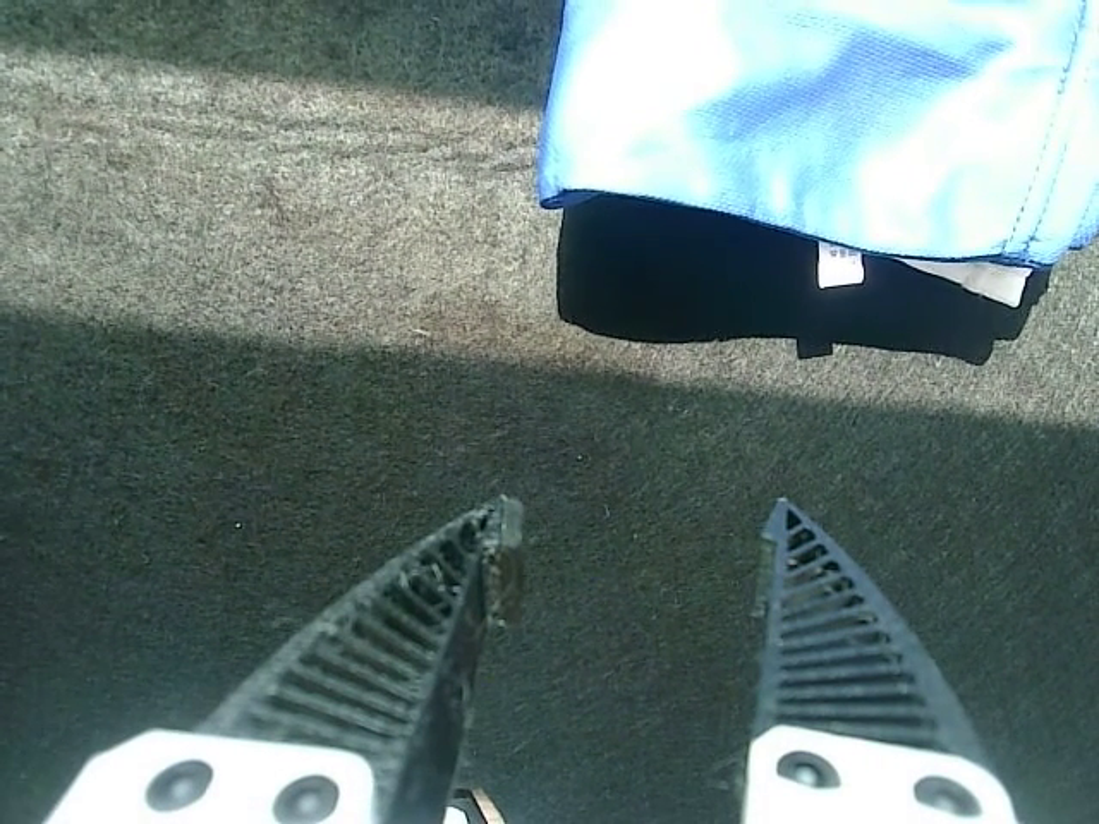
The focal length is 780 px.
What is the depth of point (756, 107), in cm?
21.4
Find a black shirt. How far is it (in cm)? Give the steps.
Position in the image: (686, 284)
Endpoints: (556, 257), (1018, 334)
Size in the image = √((1018 − 556)² + (334 − 257)²) = 468 px
Actual size ≈ 17.2 cm
Depth = focal length × actual size / size in the image = 780 × 17.2 / 468 = 28.7 cm
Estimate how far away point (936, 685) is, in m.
0.09
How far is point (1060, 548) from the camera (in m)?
0.28
